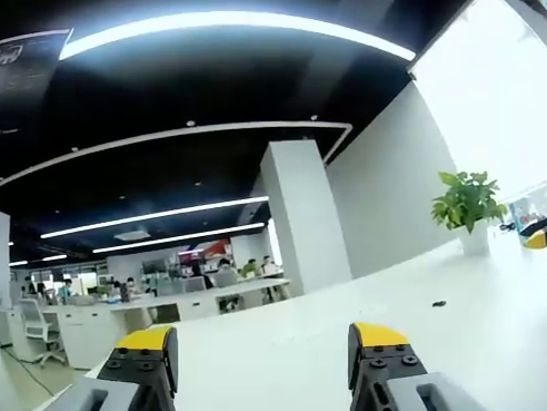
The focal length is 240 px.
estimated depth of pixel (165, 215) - 443 cm
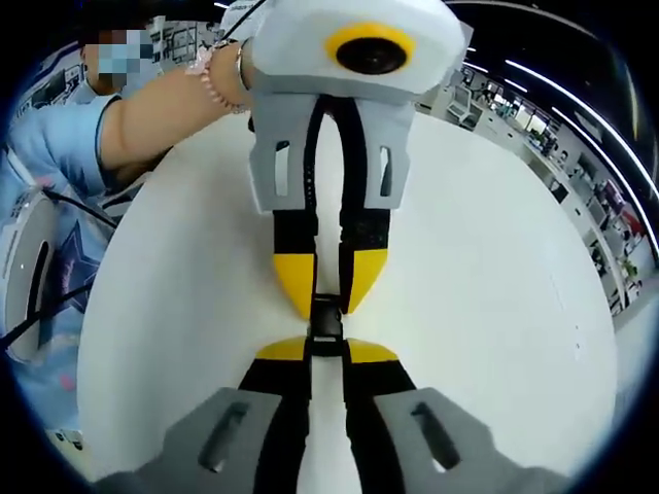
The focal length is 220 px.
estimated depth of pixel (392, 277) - 16 cm
